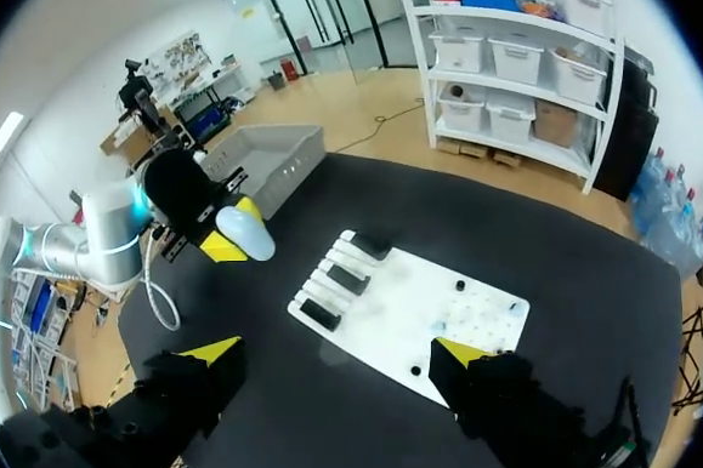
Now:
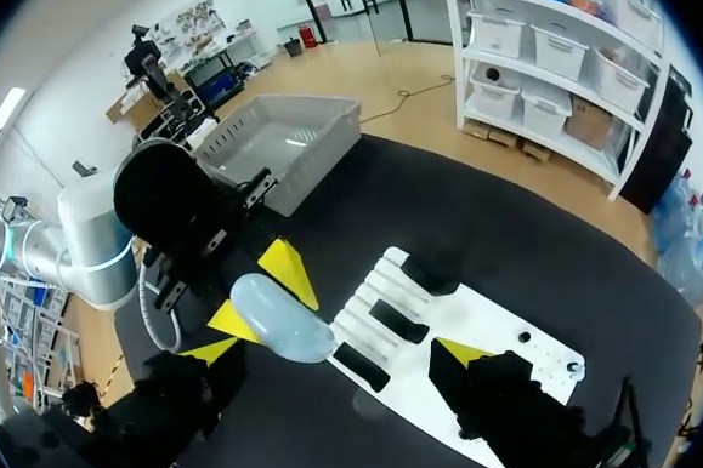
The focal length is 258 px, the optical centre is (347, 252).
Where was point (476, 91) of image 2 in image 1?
[444, 109]
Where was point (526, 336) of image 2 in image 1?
[463, 285]
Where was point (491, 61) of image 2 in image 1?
[454, 79]
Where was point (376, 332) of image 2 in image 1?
[335, 293]
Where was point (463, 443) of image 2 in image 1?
[417, 382]
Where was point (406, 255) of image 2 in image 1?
[358, 235]
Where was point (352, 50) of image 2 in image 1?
[331, 80]
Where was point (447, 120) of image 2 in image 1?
[422, 141]
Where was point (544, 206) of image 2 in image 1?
[479, 187]
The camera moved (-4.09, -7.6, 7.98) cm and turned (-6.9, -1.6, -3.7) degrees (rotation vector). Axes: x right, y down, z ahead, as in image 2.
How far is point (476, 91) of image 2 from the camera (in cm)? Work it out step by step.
Same point in image 1: (444, 109)
Lens distortion: too large to triangulate
Estimated depth ≈ 113.9 cm
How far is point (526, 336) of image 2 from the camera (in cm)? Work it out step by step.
Same point in image 1: (463, 285)
Lens distortion: too large to triangulate
Estimated depth ≈ 21.7 cm
